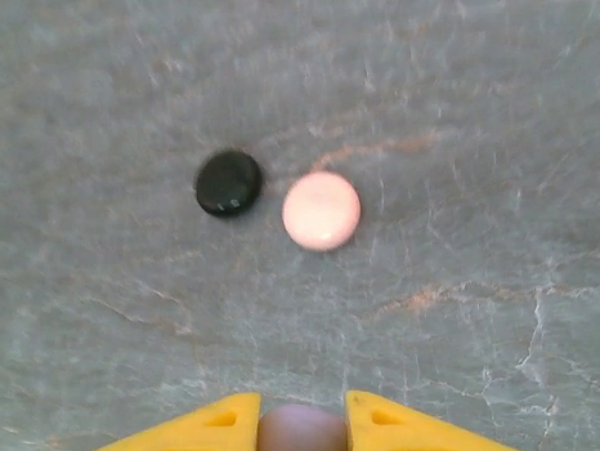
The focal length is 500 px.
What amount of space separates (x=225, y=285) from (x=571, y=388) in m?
0.21

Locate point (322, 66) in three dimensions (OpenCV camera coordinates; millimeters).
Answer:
(16, -116, 366)

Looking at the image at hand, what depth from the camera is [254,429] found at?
7.6 centimetres

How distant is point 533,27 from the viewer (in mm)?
317

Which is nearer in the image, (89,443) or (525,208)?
(525,208)

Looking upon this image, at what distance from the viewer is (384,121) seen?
33.4 centimetres

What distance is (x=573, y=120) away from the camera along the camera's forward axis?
0.951 ft

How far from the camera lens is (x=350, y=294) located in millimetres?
305

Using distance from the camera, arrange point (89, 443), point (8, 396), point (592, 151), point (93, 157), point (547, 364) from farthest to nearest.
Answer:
point (93, 157) > point (8, 396) > point (89, 443) > point (592, 151) > point (547, 364)

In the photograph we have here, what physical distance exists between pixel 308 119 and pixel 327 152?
32mm

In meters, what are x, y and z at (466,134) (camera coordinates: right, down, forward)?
(0.103, -0.056, 0.311)

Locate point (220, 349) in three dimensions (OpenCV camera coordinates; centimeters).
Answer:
(-5.1, 8.0, 32.4)

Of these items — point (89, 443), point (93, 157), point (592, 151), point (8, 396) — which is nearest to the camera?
point (592, 151)

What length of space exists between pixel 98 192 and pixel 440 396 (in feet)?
0.98

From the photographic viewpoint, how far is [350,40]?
364mm

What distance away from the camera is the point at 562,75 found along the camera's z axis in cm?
30.1

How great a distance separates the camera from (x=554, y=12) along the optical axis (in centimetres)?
31.5

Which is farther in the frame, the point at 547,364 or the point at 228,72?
the point at 228,72

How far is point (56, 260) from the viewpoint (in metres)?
0.40

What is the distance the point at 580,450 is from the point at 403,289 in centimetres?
11.7

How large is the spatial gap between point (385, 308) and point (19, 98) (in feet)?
1.34

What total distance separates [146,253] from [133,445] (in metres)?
0.31
